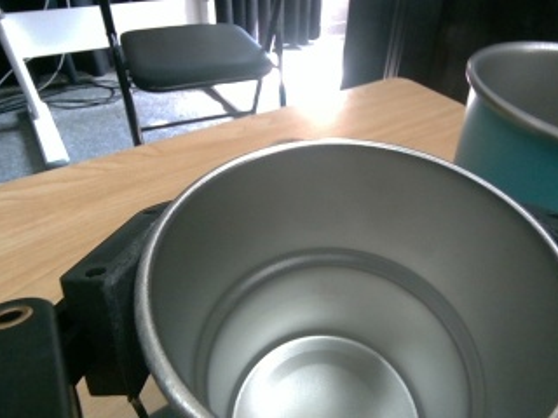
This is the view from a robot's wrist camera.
distance camera the bare steel cup seen at (358, 288)
Answer: approximately 10.0 centimeters
Which sits in front relative to the camera, the spot at (435, 223) or the spot at (159, 84)?
Answer: the spot at (435, 223)
What's the camera's distance to the spot at (534, 136)?
Answer: approximately 9.3 centimeters
What distance is the spot at (286, 67) from the camera at?
Answer: approximately 206.8 centimeters
What depth would a depth sensor at the camera report for the spot at (351, 356)?
Answer: approximately 10.4 centimeters
What depth does the camera see the spot at (185, 40) at?
Answer: approximately 108.1 centimeters
Need depth of the spot at (306, 65) from the camera.
Answer: approximately 210.0 centimeters
Report the point-to-point distance between the spot at (435, 223) and the bare steel cup seen at (358, 288).
Answer: approximately 2.7 centimeters
